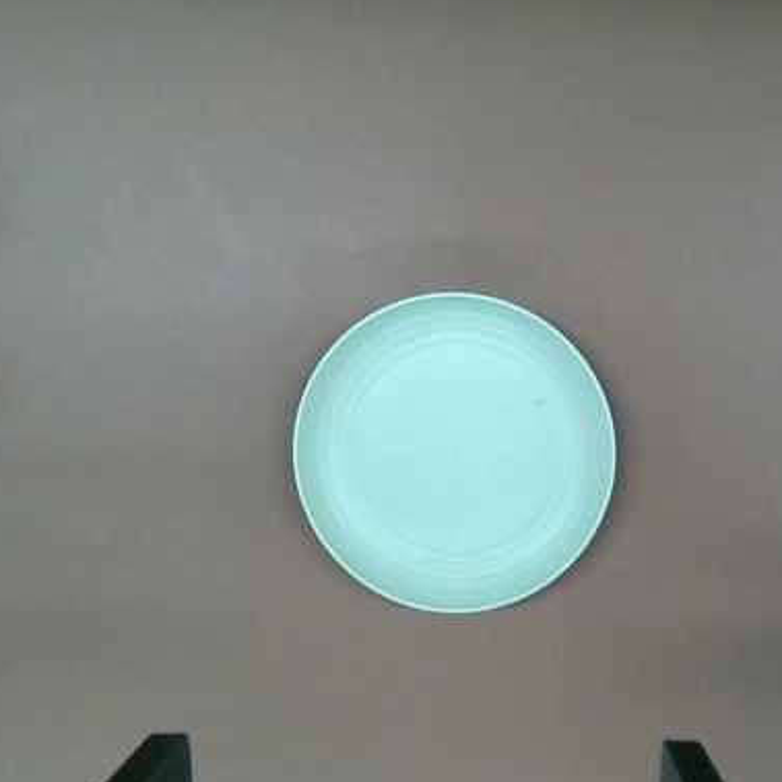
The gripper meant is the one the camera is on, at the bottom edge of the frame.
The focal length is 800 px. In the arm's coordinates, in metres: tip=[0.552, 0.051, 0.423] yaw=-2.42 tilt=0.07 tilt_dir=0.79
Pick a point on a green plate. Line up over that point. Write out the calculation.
Green plate: at (457, 454)
Where the gripper would land: (508, 478)
Gap right in the image ≈ -0.037 m
Gap up in the image ≈ 0.018 m
Image right, in the arm's axes = (cos(yaw), sin(yaw)) = (cos(-2.42), sin(-2.42)) = (-0.751, -0.661)
Image up, in the arm's axes = (-sin(yaw), cos(yaw)) = (0.661, -0.751)
Move = gap right * image right + gap up * image up = -0.037 * (-0.751, -0.661) + 0.018 * (0.661, -0.751) = (0.040, 0.011) m
New position = tip + move = (0.552, 0.051) + (0.040, 0.011) = (0.592, 0.062) m
Distance to move = sqrt(0.040^2 + 0.011^2) = 0.041 m
Lined up before moving (within 0.02 m)? 0.041 >= 0.02, so no
